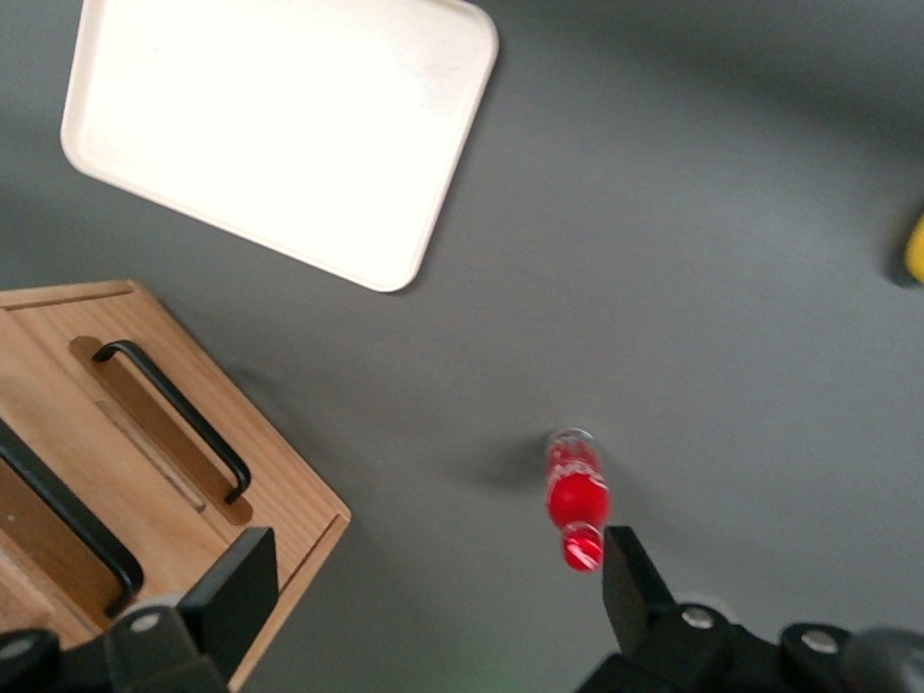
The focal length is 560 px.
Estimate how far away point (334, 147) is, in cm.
53.0
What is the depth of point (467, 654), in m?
0.640
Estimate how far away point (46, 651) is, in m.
0.095
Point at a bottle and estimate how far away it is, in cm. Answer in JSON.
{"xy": [575, 500], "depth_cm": 43.9}
